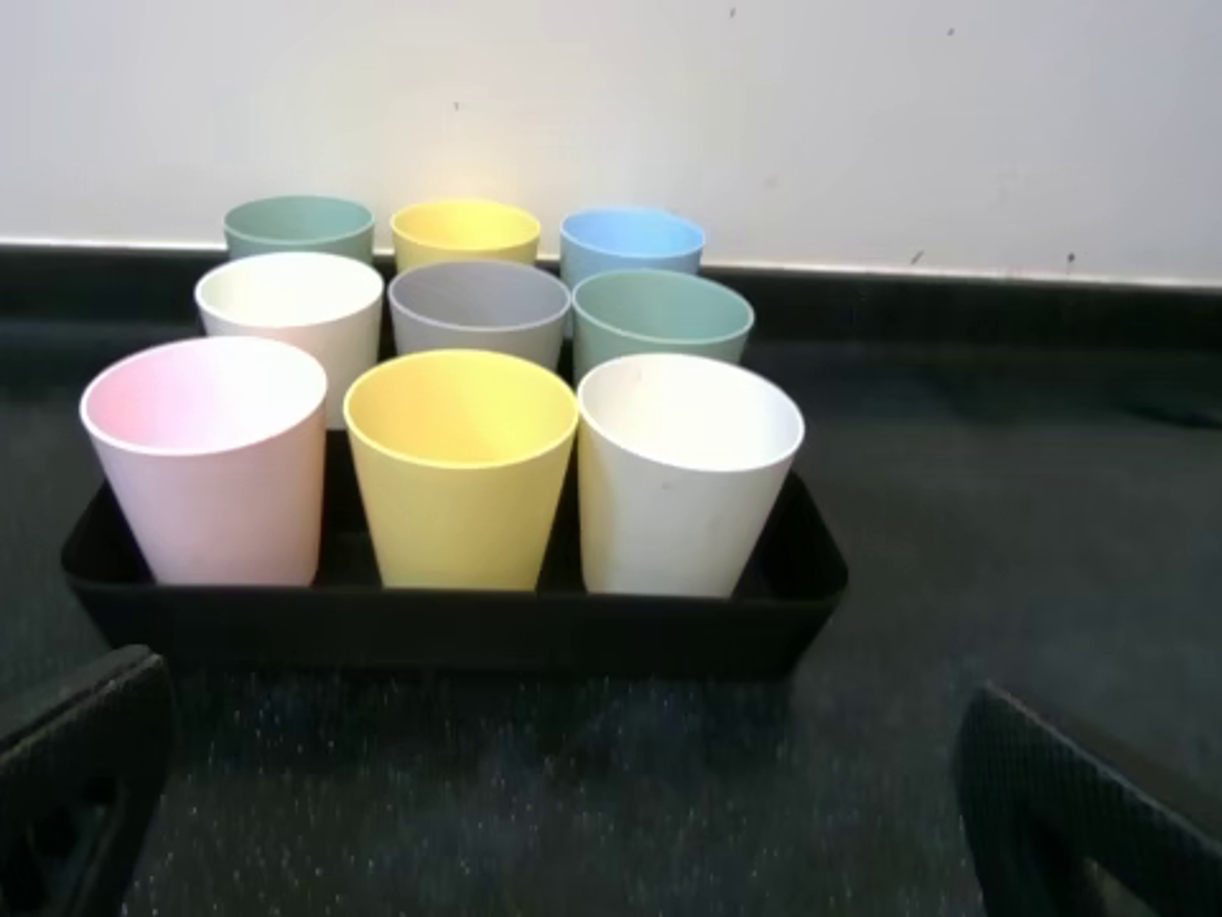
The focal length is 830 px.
**In image pixels, stepping by dx = x of the white cup at pixel [696, 429] minus x of the pink cup at pixel [202, 411] moves you which way, right or left?
Options: left | right**
right

**If you number the objects in this photo along a horizontal line so that the pink cup at pixel [202, 411] gets a larger number than the yellow cup at pixel [464, 416], do you start counting from the right or left?
Options: right | left**
right

**Should I tell a person facing the camera to turn to their left from the white cup at pixel [696, 429] to find the yellow cup at pixel [464, 416]?
Options: no | yes**
no

